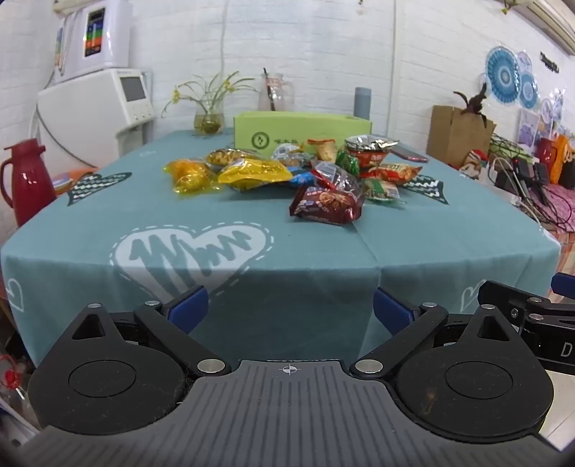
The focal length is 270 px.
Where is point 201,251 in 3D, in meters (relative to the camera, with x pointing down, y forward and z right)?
(0.024, 0.238, -0.085)

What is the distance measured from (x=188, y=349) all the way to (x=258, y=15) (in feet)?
3.587

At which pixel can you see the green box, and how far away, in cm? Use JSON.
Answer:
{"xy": [300, 131], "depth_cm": 51.1}

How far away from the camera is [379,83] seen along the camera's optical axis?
3.077 ft

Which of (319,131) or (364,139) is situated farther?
(319,131)

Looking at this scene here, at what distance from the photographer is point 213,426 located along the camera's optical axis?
4.0 cm

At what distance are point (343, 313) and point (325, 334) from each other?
0.107 feet

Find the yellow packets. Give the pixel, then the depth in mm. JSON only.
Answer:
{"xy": [252, 173], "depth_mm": 336}

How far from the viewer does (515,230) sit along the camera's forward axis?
312 millimetres

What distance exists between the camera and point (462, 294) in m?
0.258

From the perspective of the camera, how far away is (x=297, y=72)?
89.9cm

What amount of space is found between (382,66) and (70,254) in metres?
1.134

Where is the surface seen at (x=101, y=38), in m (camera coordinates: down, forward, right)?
(-0.631, 0.557, -0.649)

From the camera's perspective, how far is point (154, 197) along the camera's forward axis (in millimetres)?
349

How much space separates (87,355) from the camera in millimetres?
52

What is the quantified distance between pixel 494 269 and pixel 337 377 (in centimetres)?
30.6

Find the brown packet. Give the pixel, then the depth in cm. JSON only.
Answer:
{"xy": [325, 204], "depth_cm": 29.0}

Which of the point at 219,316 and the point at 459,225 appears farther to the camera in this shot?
the point at 459,225

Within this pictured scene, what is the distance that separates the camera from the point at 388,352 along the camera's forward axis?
6.7 cm

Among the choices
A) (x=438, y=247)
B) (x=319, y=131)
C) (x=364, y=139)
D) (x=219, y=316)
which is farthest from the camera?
(x=319, y=131)

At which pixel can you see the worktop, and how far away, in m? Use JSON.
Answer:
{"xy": [323, 248], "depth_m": 0.256}
